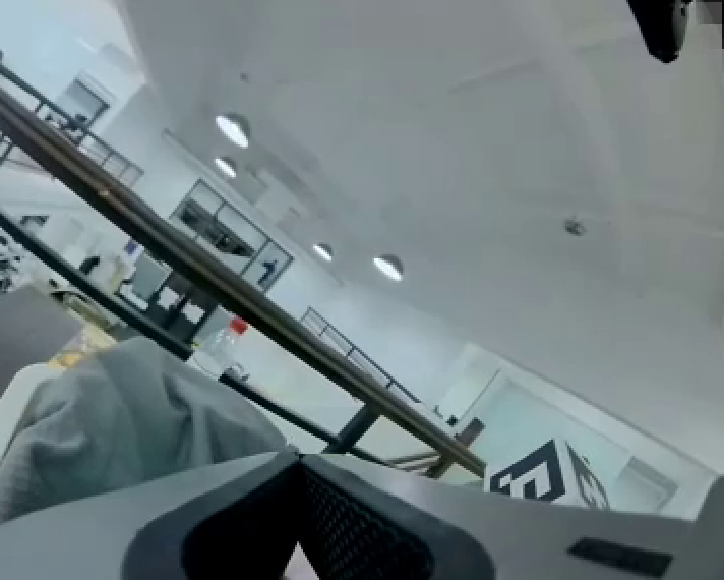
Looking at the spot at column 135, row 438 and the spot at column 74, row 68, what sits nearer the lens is the spot at column 135, row 438.
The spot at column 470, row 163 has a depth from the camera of 3.7 m.
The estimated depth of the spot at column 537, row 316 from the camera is 4.0 m.
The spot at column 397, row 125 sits 3.8 m from the camera.
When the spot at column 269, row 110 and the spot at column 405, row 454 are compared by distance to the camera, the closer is the spot at column 405, row 454.
